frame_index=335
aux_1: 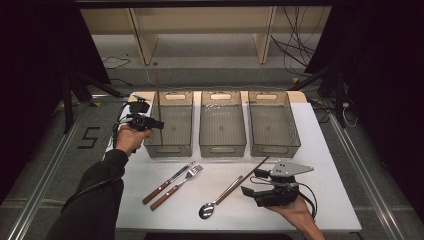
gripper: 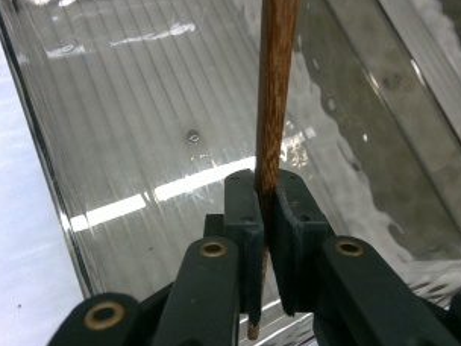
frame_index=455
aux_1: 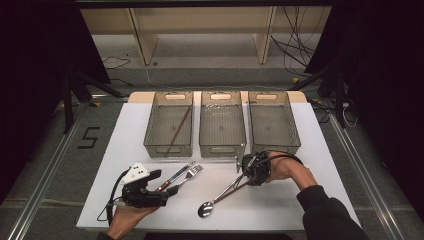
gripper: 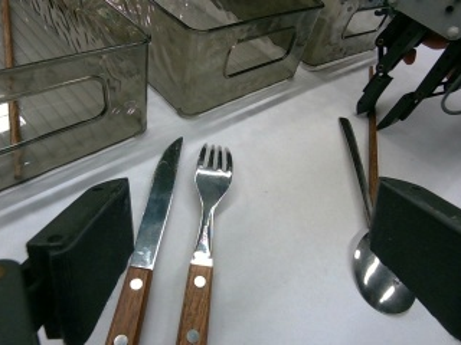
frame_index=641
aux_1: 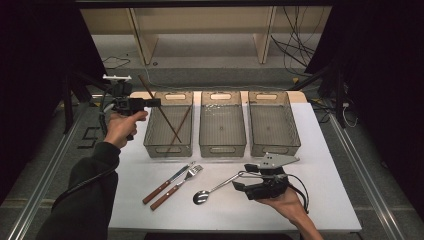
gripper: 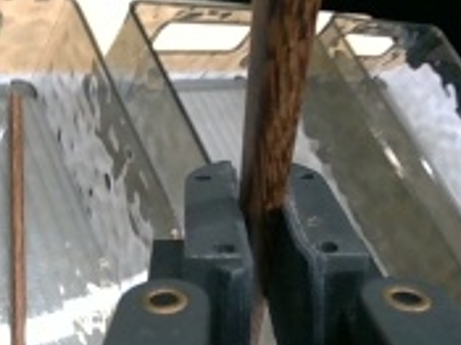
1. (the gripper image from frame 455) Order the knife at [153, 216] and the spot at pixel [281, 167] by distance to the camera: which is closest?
the knife at [153, 216]
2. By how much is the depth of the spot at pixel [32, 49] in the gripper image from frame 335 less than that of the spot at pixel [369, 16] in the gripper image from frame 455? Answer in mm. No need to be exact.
150 mm
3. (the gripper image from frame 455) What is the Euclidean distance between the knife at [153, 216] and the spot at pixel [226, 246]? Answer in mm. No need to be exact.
approximately 49 mm
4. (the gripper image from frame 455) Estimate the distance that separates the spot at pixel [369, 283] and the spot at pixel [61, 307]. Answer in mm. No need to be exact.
approximately 183 mm
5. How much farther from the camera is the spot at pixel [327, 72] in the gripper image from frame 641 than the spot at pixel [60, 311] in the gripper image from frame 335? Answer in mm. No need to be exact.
279 mm
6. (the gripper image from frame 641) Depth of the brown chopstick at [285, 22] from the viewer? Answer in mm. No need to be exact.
approximately 71 mm
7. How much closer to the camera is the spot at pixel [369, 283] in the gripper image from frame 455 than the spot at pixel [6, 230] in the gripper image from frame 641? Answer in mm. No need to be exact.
101 mm
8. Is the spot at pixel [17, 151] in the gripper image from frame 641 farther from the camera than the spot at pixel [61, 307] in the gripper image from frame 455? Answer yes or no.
yes
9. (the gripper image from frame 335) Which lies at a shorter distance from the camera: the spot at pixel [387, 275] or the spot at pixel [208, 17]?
the spot at pixel [387, 275]
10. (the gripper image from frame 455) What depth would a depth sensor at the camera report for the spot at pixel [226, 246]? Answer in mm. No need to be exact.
approximately 194 mm
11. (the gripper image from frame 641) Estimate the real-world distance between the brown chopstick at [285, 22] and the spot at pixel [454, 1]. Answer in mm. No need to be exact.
approximately 813 mm
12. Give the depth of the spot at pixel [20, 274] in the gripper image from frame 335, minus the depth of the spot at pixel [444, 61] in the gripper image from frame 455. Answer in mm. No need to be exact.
-83 mm
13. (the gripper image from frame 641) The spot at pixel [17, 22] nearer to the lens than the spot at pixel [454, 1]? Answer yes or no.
yes
